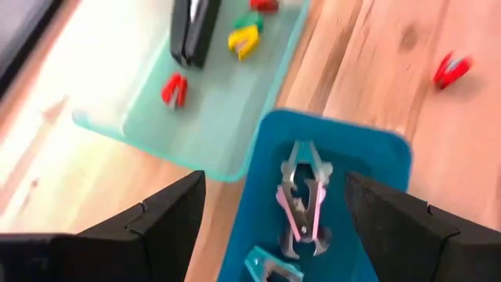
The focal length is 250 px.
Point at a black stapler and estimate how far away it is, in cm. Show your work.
Position in the image: (190, 30)
Edges: (171, 25), (212, 35)
Size in pixels = √((212 - 171)² + (35 - 25)²) = 42 px
Actual size ≈ 5.0 cm
Distance = focal length · actual size / size in pixels = 250 · 5.0 / 42 = 29.8 cm
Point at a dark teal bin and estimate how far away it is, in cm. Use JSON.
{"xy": [362, 150], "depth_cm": 25.0}
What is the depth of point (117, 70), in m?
0.338
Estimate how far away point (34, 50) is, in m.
0.362
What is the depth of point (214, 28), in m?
0.336
